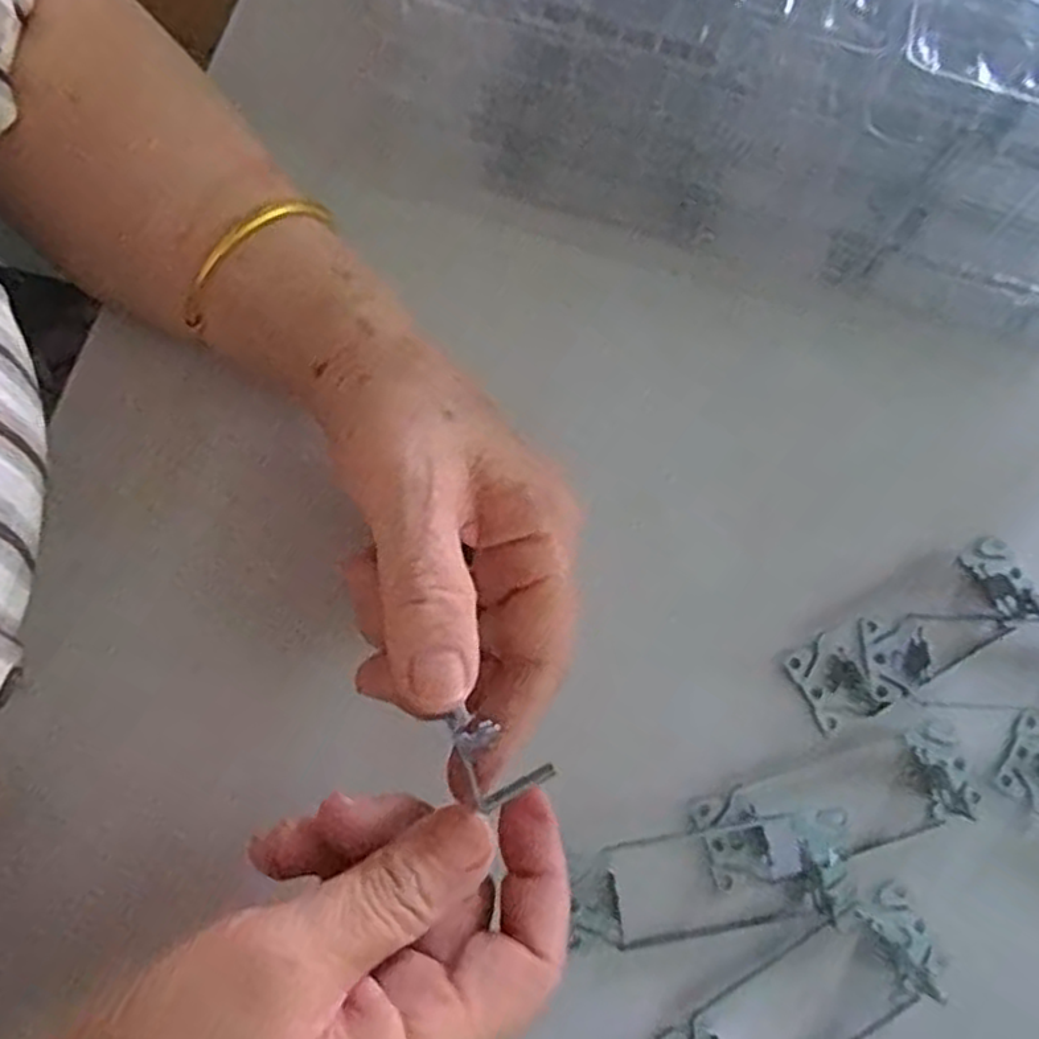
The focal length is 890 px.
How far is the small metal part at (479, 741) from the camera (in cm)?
25.5
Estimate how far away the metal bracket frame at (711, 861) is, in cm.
31.1
